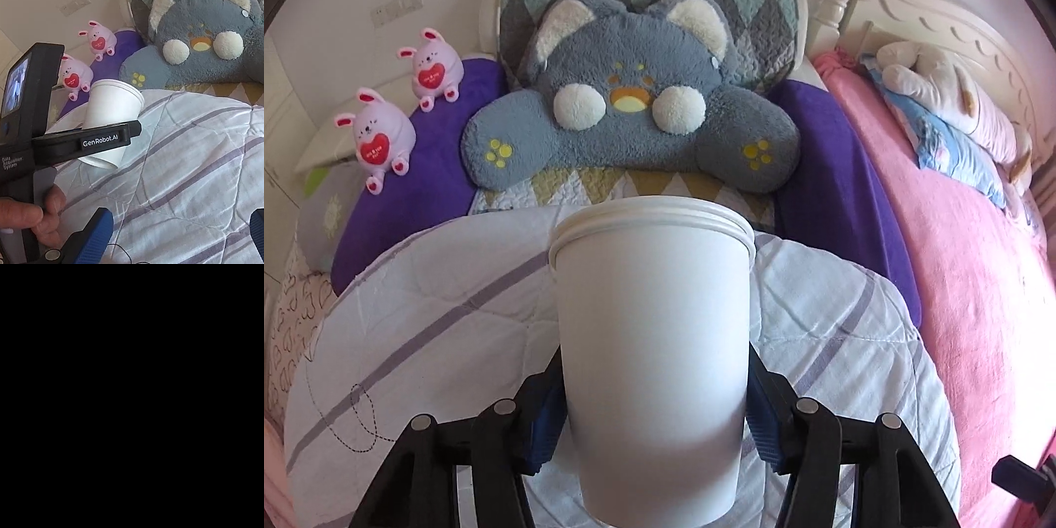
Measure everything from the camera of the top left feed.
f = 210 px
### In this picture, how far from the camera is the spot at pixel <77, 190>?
About 28.1 centimetres

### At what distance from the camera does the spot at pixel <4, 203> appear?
About 13.4 centimetres

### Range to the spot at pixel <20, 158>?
About 13.8 centimetres

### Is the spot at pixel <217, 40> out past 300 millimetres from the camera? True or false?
True

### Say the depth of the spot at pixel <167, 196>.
About 20.2 centimetres

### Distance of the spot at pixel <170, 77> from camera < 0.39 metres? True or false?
False

